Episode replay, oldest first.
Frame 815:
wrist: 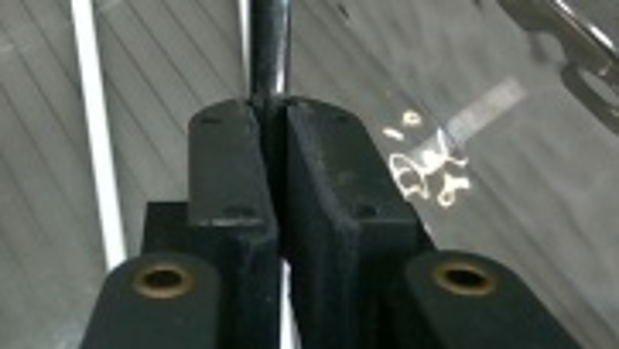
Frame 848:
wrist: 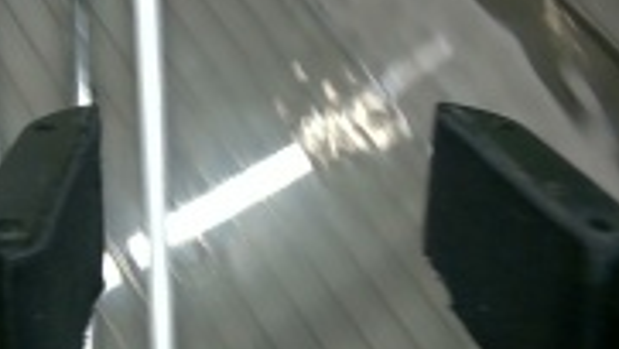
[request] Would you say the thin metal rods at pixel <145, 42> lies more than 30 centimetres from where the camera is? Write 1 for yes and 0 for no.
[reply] 0
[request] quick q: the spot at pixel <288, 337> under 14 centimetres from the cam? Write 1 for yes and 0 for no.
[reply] 0
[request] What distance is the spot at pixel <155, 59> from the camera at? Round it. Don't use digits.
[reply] Twenty-one centimetres.
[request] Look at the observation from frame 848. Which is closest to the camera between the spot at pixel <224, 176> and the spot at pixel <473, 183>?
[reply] The spot at pixel <473, 183>.
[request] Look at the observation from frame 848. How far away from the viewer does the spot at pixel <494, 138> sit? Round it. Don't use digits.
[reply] Ten centimetres.
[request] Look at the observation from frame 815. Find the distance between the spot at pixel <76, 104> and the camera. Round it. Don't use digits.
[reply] Twenty-three centimetres.
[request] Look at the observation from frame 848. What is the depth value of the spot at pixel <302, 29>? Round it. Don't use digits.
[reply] Twenty-two centimetres.
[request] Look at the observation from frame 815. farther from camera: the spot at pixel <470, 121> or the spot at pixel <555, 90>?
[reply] The spot at pixel <470, 121>.
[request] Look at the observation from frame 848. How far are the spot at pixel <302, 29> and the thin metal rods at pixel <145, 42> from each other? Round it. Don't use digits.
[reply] Five centimetres.
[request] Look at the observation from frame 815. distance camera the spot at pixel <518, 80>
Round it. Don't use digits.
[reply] Twenty centimetres.
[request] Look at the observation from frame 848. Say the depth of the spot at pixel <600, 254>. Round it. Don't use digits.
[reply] Seven centimetres.
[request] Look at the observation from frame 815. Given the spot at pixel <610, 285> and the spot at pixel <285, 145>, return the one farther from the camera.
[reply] The spot at pixel <610, 285>.
